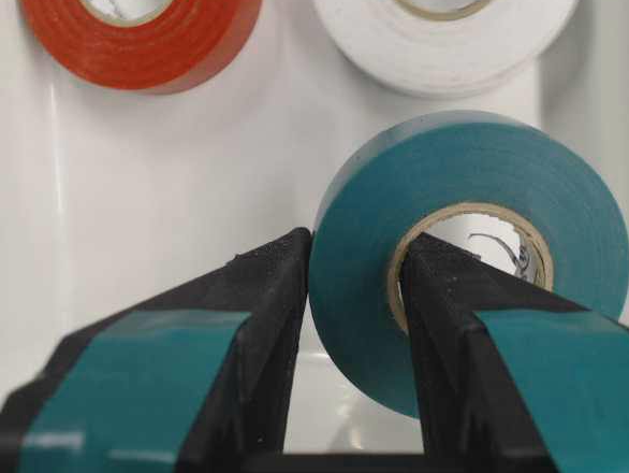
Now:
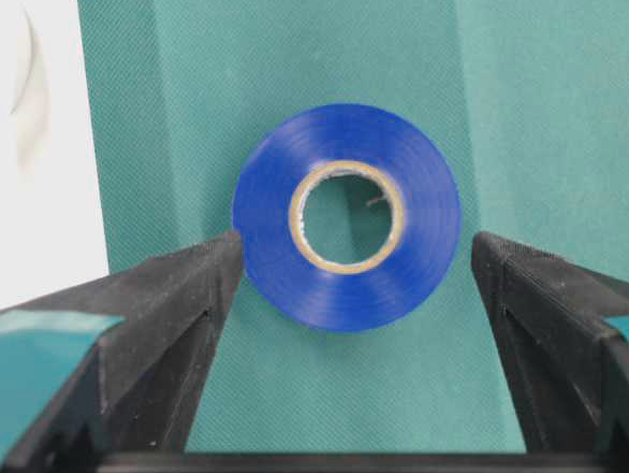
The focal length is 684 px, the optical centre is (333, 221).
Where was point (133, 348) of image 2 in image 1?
on the gripper
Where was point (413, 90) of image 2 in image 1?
out of view
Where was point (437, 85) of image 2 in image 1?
out of view
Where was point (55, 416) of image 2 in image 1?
on the gripper
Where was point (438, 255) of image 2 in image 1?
out of view
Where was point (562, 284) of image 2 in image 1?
on the gripper
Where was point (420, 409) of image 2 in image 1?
out of view
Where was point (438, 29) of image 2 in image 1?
out of view
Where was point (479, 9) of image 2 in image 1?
out of view
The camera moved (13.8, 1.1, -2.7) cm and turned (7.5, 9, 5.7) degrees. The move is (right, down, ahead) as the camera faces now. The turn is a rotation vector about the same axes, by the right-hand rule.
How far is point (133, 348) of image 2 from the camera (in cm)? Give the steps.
Match in image 1: it moves with the camera, so can't triangulate
Depth ~ 11.2 cm
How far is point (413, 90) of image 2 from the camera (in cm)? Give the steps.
Match in image 1: out of view, so can't triangulate
Depth ~ 24.3 cm
